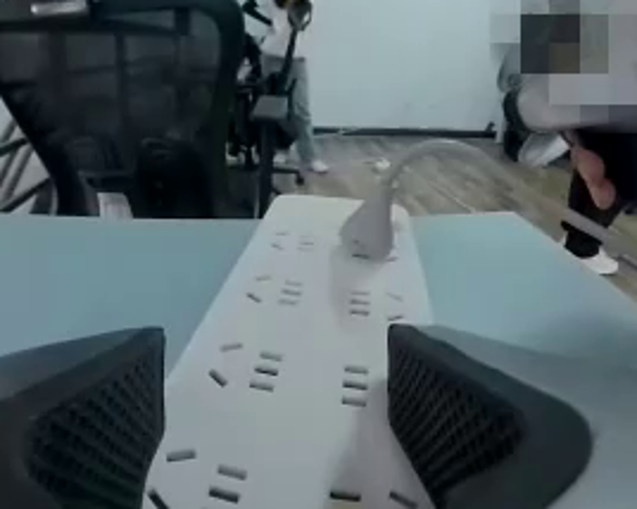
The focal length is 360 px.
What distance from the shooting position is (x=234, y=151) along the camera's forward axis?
198.2 cm

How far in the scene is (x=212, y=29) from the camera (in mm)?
434

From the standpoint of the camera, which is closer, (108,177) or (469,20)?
(108,177)

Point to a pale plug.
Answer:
[364, 229]

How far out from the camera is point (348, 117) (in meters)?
3.505

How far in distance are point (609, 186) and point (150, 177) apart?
0.728 m

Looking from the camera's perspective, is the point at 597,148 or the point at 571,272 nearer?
the point at 597,148

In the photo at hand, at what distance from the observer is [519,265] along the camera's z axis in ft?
0.790

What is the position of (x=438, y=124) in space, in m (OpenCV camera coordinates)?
(1.353, -1.370, 3.691)

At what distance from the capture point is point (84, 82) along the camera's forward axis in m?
0.485

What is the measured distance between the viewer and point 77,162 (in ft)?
2.125

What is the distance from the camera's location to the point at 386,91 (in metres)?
3.402

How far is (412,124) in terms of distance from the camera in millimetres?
3647

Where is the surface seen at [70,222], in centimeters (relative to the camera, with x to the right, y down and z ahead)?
(-19.5, -1.6, 24.6)

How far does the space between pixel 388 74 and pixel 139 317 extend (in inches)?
146.31

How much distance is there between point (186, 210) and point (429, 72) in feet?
11.384

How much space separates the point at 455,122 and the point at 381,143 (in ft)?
3.557

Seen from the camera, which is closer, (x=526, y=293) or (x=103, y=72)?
(x=526, y=293)
